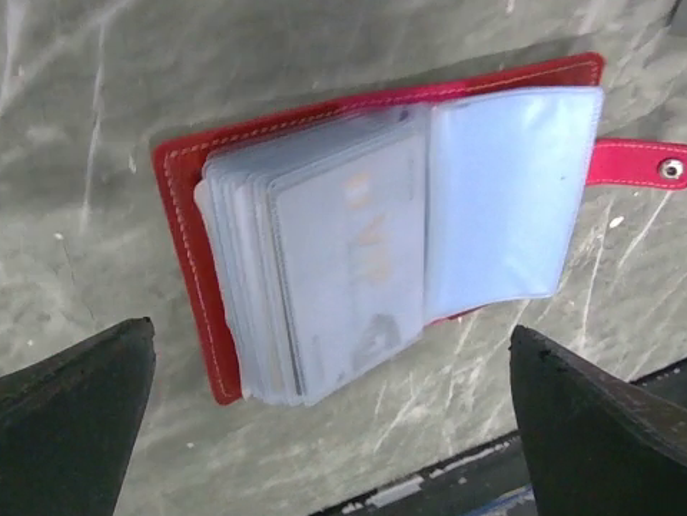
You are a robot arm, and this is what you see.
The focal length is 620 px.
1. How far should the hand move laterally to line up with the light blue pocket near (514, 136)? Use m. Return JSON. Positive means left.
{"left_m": -0.059}
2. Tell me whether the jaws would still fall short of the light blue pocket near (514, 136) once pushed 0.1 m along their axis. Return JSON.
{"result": false}
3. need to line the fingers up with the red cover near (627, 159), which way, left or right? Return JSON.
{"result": "right"}
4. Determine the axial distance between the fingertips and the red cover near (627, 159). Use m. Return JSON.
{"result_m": 0.116}
